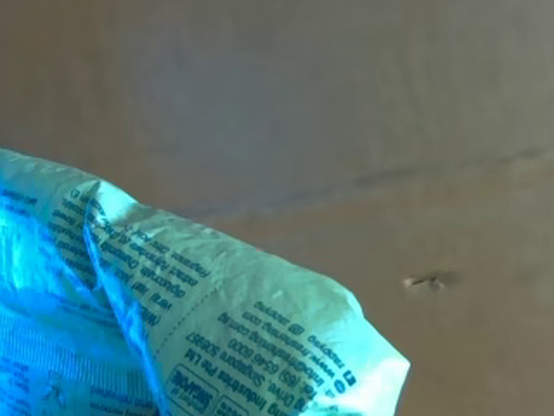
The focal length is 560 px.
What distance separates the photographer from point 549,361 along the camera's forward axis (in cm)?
22.6

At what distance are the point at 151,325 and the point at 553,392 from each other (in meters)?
0.206

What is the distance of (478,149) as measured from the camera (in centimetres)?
20.4

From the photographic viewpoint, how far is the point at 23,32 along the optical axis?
210mm

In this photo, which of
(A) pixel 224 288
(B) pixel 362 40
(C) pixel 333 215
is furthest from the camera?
(C) pixel 333 215

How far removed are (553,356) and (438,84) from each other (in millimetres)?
118

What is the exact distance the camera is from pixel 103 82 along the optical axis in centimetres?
21.3

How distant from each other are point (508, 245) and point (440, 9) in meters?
0.089

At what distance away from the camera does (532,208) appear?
20.8cm

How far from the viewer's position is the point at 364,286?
225 mm

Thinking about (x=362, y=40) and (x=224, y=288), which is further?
(x=362, y=40)

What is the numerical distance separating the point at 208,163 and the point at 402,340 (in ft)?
0.349

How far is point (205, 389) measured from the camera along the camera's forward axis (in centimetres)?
7.5

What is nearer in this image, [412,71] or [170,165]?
[412,71]

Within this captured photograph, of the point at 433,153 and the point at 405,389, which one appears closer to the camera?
the point at 433,153

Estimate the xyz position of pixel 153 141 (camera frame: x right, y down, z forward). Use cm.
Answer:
(-4.8, -2.6, 21.8)

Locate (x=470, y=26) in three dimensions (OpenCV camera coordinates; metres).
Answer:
(0.064, -0.060, 0.192)

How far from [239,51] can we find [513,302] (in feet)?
0.463

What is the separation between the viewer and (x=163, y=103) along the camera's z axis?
0.213 metres

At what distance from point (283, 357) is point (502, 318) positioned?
172mm

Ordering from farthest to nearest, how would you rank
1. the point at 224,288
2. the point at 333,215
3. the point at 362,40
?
the point at 333,215 > the point at 362,40 > the point at 224,288

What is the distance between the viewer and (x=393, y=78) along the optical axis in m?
0.200

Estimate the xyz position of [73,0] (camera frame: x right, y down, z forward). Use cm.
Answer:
(-7.5, -7.6, 20.5)
